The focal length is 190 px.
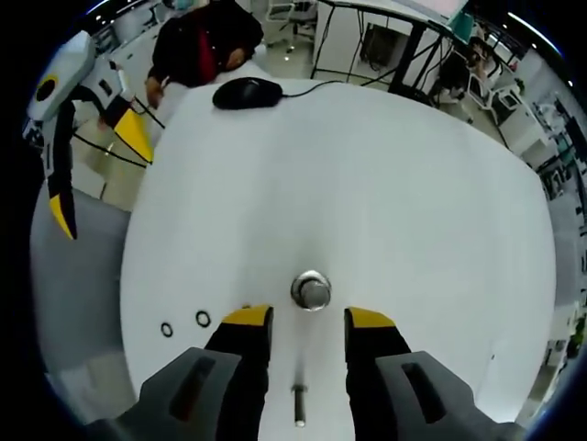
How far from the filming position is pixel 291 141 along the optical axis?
228mm

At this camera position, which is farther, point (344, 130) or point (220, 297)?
point (344, 130)

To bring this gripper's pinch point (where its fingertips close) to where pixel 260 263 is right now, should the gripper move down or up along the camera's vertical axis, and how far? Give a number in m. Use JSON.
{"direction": "up", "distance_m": 0.024}

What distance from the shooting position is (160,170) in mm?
217

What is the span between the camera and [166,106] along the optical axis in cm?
26.1

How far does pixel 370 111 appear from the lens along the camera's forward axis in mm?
250

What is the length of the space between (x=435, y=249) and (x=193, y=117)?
395 millimetres

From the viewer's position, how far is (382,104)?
0.847ft

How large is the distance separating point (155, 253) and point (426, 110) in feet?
1.598

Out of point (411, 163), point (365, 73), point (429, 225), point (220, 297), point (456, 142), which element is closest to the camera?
point (220, 297)

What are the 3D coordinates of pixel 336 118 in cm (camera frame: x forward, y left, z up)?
(24.2, -5.0, 14.9)

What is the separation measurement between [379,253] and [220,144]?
235mm

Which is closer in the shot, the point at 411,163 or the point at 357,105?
the point at 411,163

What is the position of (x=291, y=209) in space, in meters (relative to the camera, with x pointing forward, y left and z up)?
(0.203, 0.010, 0.016)

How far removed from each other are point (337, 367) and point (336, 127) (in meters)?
0.288

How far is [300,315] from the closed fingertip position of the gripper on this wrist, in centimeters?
5.4

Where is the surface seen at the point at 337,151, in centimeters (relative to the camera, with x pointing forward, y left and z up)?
(22.6, -4.5, 9.1)

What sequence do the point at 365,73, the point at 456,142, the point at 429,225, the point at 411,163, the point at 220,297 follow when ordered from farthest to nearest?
the point at 365,73 → the point at 456,142 → the point at 411,163 → the point at 429,225 → the point at 220,297

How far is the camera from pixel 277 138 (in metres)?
0.230

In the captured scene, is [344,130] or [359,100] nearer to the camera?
[344,130]

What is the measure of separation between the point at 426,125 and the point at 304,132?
0.220 metres

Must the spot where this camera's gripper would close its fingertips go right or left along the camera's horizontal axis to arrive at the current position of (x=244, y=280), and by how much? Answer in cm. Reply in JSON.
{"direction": "left", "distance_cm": 5.9}

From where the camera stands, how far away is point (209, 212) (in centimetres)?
20.0

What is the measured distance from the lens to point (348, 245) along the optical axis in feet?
0.635

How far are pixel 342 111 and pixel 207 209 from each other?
22.8 cm

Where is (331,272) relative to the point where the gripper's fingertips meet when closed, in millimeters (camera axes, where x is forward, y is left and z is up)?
(60, -27, 15)

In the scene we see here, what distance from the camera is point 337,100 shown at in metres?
0.255
